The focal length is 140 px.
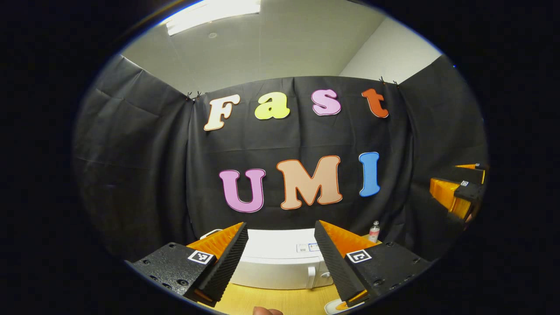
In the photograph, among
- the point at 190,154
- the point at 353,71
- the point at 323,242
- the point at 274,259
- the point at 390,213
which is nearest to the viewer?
the point at 323,242

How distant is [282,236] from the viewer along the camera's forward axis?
0.519 m

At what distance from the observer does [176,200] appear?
74.0 centimetres

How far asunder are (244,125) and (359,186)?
861 millimetres

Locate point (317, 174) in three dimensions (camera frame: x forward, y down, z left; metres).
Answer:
(0.767, 0.096, -0.213)

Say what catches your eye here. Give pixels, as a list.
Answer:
- door handle (311,276)

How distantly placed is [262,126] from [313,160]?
0.403 meters

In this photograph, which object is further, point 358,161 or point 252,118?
point 252,118

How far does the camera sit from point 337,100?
855mm

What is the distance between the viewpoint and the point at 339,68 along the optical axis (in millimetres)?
1710

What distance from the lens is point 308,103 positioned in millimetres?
869

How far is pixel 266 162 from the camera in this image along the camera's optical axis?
0.822m

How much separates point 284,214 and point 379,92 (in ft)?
4.258

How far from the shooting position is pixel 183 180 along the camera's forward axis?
0.860 meters

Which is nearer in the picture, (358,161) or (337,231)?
(337,231)

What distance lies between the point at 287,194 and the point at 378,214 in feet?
2.111

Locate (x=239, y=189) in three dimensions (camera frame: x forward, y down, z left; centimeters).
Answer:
(81.9, 20.8, 24.5)

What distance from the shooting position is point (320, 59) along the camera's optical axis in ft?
5.116
